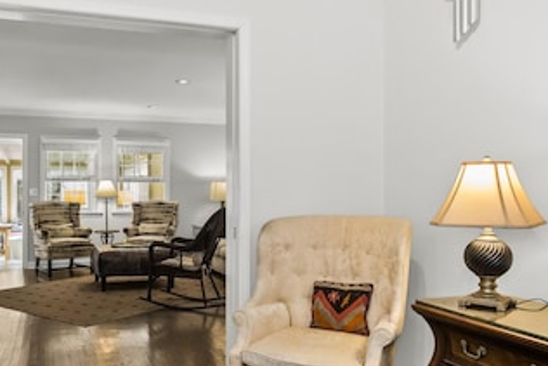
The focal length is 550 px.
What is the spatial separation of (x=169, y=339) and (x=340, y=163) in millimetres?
2165

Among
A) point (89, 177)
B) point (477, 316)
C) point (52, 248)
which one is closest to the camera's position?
point (477, 316)

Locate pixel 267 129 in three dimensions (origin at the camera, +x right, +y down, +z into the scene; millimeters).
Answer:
(-43, -310, 3222)

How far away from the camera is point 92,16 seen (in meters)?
2.89

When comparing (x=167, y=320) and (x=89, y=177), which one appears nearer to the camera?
(x=167, y=320)

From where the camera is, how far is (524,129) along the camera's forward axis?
8.41ft

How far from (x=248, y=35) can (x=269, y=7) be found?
0.23 metres

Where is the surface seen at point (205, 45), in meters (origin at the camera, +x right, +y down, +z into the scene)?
(-0.65, -1.28, 5.17)

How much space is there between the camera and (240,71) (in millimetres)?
3169

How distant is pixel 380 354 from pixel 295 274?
762mm

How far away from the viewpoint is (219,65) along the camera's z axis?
6.03m

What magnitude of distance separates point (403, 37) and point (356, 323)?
1699 millimetres

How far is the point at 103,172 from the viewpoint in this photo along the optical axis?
916cm

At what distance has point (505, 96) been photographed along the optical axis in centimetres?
267

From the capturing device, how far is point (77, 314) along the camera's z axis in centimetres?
529

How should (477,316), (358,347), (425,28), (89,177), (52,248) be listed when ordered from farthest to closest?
(89,177)
(52,248)
(425,28)
(358,347)
(477,316)

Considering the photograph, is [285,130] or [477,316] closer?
[477,316]

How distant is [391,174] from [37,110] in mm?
6828

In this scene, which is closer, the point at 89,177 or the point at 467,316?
the point at 467,316

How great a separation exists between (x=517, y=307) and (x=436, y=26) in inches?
61.8

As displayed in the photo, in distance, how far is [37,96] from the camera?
7.52 metres

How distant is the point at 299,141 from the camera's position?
3.30 metres

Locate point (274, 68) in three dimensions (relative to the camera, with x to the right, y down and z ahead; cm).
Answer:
(0, -66, 325)
